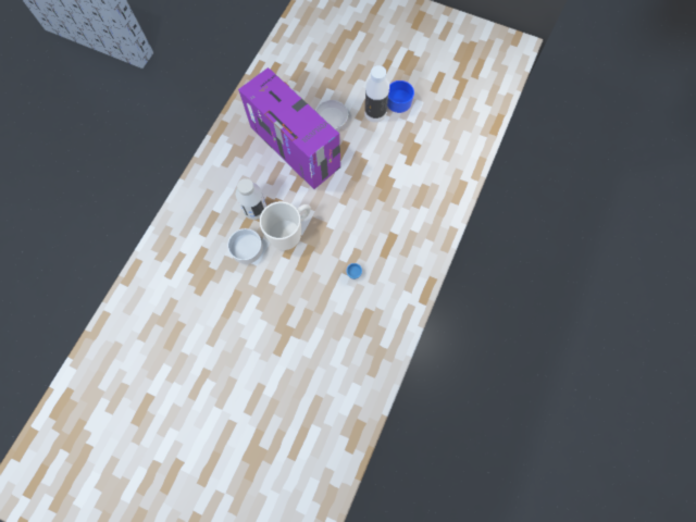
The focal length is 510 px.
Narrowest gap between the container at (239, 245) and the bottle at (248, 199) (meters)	0.03
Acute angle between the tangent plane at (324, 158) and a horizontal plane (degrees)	90
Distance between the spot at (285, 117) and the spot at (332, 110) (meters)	0.19
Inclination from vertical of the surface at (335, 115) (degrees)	89
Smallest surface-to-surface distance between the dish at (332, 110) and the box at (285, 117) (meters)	0.03
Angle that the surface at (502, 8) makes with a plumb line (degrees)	0
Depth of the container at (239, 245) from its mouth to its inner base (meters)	0.02
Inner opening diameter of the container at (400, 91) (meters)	0.06
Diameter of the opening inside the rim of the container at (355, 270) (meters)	0.03
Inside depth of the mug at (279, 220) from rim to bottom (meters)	0.07
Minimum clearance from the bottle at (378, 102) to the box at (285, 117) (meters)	0.13
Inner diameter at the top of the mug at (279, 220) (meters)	0.07
